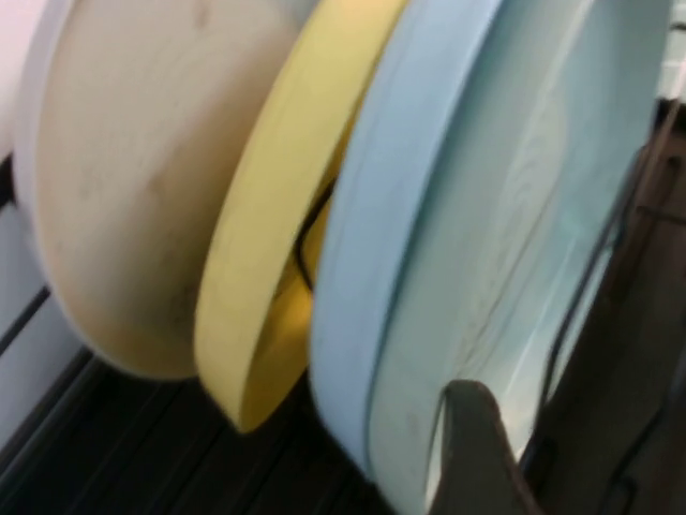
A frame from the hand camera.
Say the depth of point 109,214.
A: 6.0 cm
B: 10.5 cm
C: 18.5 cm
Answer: C: 18.5 cm
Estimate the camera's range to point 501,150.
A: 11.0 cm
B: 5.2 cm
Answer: A: 11.0 cm
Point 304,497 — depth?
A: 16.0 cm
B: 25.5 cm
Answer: B: 25.5 cm
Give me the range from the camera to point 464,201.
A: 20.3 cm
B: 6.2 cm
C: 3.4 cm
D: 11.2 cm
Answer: D: 11.2 cm
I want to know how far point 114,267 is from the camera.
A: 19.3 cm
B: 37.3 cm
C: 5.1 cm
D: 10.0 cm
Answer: A: 19.3 cm
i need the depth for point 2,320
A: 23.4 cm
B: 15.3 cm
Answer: A: 23.4 cm
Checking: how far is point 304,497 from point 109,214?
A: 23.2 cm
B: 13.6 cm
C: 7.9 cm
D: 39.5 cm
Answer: B: 13.6 cm
